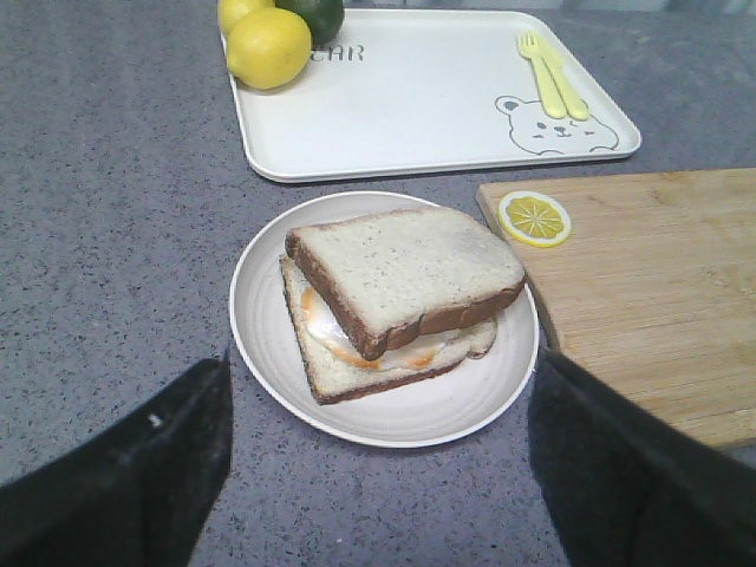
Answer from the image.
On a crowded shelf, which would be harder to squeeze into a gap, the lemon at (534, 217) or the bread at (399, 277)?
The bread.
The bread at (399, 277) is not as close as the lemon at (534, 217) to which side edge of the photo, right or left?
Right.
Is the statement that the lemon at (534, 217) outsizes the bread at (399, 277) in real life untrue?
Yes.
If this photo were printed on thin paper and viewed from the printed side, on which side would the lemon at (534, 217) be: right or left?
Right.
